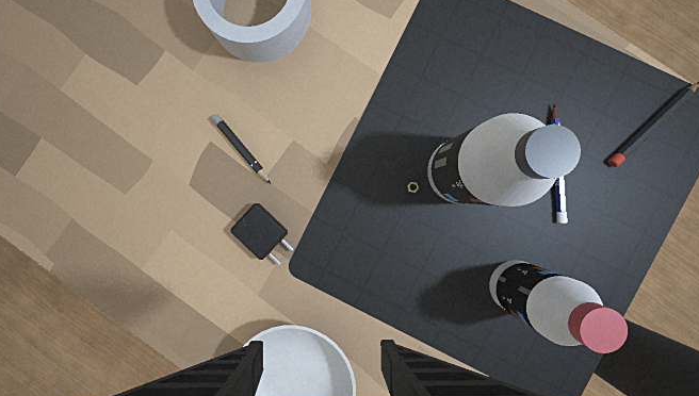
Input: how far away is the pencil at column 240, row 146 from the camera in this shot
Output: 14.2in
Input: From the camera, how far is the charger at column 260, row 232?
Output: 14.0in
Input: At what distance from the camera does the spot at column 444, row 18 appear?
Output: 14.7in
